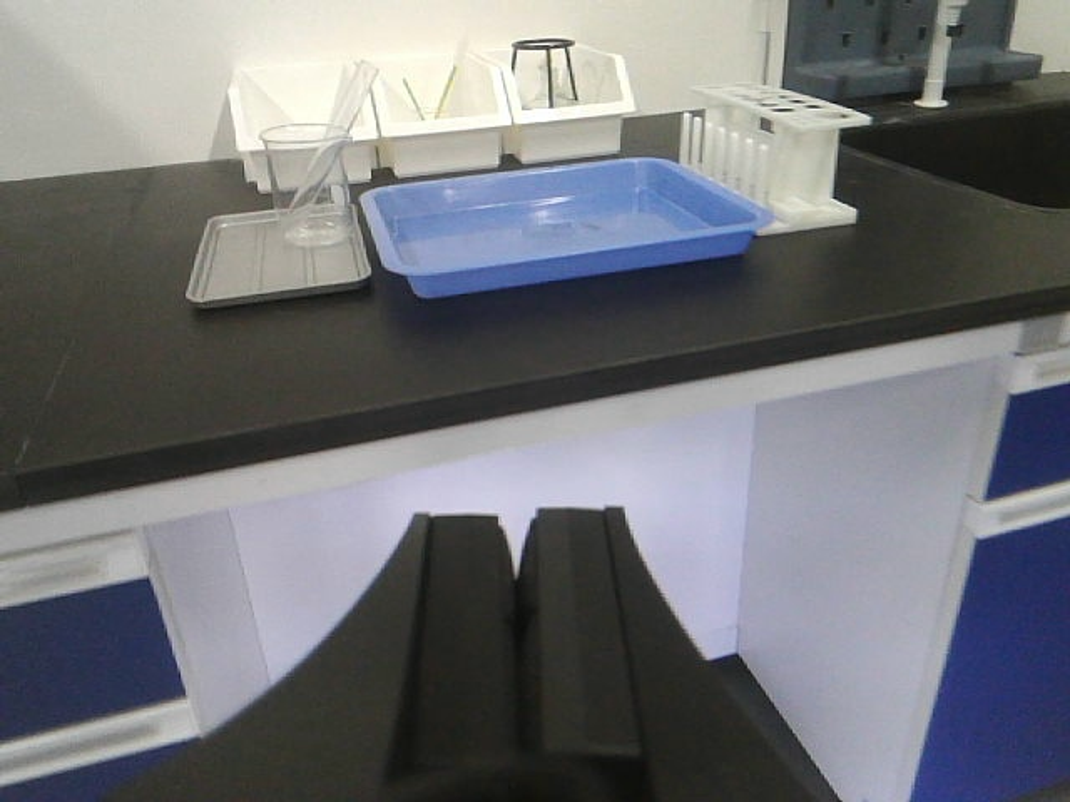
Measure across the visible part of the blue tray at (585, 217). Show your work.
Real span ≈ 32.8 cm
Edge pixels: (376, 246), (742, 197)
Span in pixels = √((742 - 376)² + (246 - 197)²) = 369 px
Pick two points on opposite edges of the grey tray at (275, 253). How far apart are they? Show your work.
Real span ≈ 14.6 cm
Edge pixels: (194, 264), (361, 243)
Span in pixels = √((361 - 194)² + (264 - 243)²) = 168 px
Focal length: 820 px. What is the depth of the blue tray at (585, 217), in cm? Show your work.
Depth = focal length × real span / span in pixels = 820 × 32.8 / 369 = 72.9 cm
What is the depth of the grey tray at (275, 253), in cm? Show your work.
Depth = focal length × real span / span in pixels = 820 × 14.6 / 168 = 71.3 cm
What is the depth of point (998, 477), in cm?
71.5
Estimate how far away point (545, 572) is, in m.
0.104
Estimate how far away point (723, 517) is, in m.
1.142
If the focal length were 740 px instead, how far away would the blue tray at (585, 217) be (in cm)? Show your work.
Depth = focal length × real span / span in pixels = 740 × 32.8 / 369 = 65.8 cm
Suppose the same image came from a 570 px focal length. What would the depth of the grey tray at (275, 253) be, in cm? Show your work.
Depth = focal length × real span / span in pixels = 570 × 14.6 / 168 = 49.5 cm
